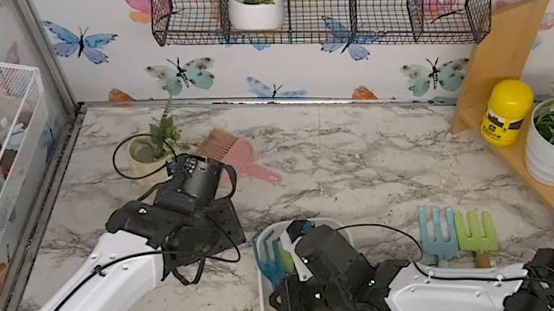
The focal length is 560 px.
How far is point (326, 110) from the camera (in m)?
1.236
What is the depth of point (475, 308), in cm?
56.1
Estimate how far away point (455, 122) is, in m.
1.156
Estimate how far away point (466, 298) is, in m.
0.571
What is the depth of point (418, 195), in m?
1.084
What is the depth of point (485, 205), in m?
1.066
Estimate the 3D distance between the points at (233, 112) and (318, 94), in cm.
19.8
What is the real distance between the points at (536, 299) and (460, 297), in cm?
8.0
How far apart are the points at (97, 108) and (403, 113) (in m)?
0.678
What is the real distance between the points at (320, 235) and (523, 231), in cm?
48.2
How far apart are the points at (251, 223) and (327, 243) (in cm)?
35.2
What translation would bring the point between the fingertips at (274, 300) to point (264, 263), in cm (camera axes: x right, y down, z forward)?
-1.8, -5.7, 1.5
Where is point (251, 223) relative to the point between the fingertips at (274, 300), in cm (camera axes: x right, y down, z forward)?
-5.2, -10.9, 14.1
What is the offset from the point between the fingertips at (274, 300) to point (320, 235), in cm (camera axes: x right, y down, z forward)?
7.1, -12.7, -16.1
